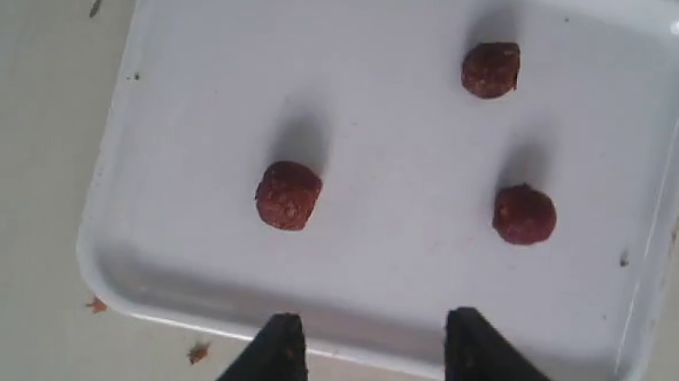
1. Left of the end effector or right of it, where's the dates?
left
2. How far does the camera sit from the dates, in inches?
9.1 in.
